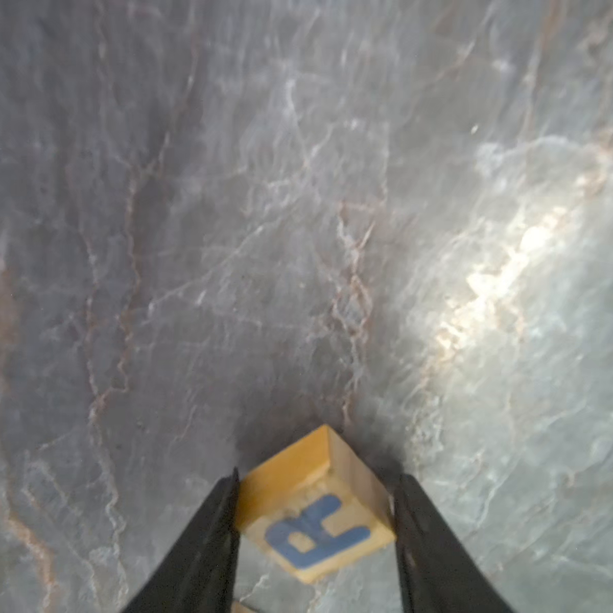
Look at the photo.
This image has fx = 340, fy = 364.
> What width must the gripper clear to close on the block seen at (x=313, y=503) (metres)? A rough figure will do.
About 0.03 metres, judging by the image.
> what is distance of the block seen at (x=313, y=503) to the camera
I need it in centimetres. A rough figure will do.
Depth: 8 centimetres.
